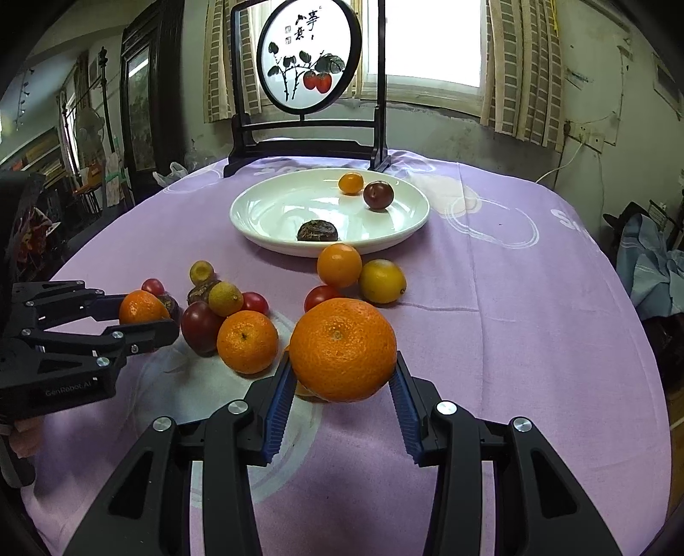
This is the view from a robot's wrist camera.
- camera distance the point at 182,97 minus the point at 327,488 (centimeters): 93.5
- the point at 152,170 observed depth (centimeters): 120.7
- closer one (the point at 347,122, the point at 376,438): point at 376,438
